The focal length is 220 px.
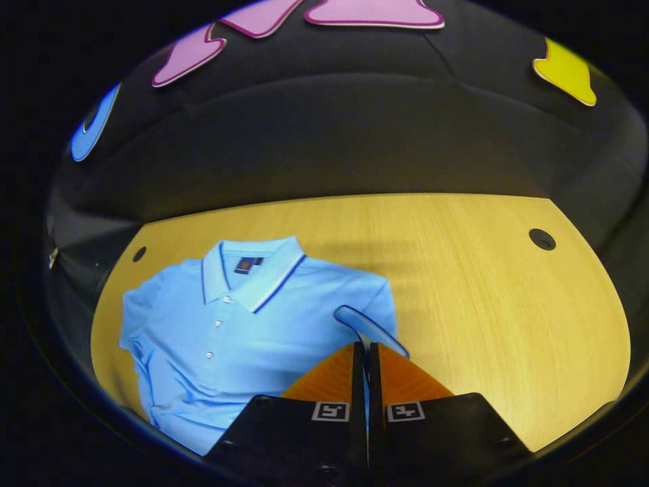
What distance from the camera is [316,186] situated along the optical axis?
0.358 metres

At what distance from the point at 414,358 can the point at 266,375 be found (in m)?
0.150

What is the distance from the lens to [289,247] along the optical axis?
0.998 feet

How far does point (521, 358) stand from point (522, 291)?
0.336 feet

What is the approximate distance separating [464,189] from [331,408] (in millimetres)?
403

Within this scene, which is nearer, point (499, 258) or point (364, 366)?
point (364, 366)

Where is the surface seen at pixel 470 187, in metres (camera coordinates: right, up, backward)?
(0.256, 0.118, -0.312)

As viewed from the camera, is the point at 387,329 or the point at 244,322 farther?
the point at 244,322

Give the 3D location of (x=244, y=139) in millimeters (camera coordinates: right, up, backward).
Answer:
(-124, 169, -269)

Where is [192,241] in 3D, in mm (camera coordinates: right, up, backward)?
(-267, 7, -376)

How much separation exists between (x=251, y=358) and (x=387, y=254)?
0.727 ft

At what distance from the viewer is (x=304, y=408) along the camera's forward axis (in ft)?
0.202

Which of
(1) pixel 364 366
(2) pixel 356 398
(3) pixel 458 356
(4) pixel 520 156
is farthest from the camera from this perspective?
(4) pixel 520 156

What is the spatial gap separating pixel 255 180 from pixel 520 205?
49.7 cm

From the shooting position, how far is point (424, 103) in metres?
0.195

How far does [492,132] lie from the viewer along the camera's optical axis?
0.201 meters

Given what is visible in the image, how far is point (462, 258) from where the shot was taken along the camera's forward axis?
243 millimetres

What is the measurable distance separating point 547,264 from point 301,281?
1.179 ft

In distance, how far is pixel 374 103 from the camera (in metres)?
0.209

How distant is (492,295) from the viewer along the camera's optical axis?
192 mm

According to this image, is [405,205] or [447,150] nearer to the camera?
[447,150]

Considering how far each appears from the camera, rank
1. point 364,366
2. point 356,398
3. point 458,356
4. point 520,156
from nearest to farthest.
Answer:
point 356,398, point 364,366, point 458,356, point 520,156

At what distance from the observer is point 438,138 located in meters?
0.238
